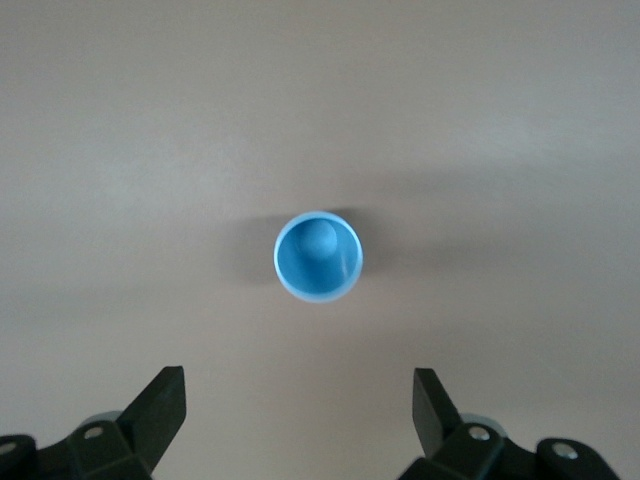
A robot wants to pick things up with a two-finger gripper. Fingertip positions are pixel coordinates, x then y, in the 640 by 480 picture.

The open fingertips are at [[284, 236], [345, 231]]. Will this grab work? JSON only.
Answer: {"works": false, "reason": "too_narrow"}

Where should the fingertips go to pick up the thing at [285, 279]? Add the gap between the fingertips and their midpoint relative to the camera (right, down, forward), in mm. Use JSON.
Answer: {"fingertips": [[271, 275], [362, 284]], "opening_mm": 86, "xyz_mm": [-6, 33, 366]}

